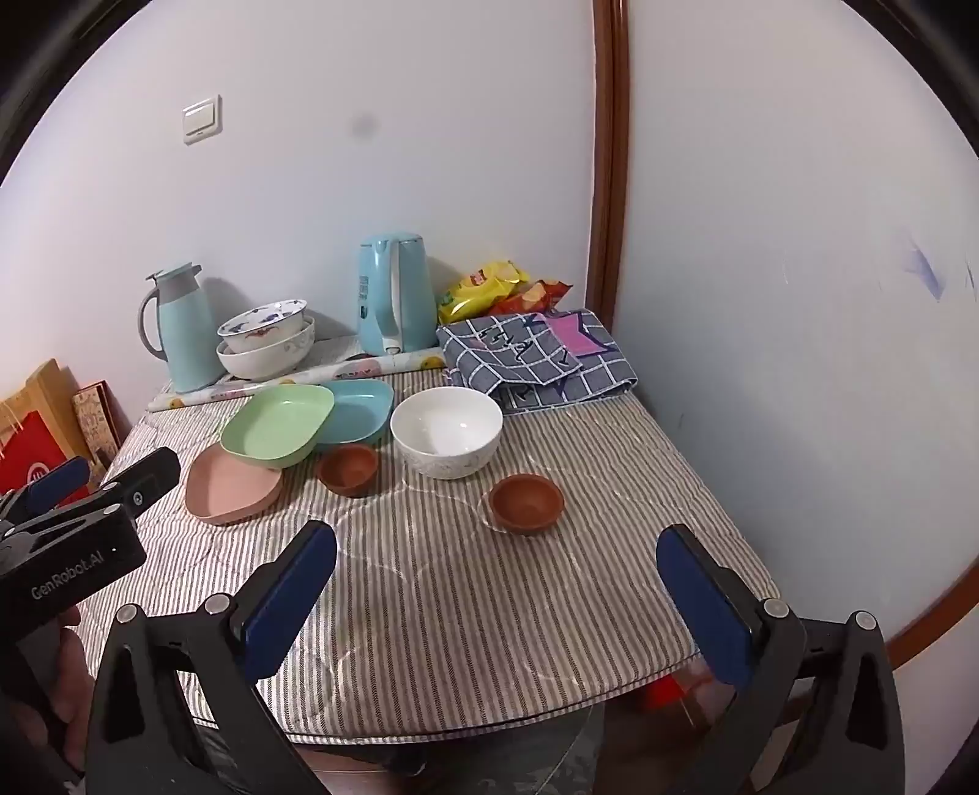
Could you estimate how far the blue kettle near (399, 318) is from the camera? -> 58.5 cm from the camera.
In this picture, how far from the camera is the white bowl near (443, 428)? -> Close to 45.6 cm.
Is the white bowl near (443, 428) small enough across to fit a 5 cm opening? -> nope
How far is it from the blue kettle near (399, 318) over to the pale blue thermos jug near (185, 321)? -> Looks like 42.0 cm.
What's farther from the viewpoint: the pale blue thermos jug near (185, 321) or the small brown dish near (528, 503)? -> The pale blue thermos jug.
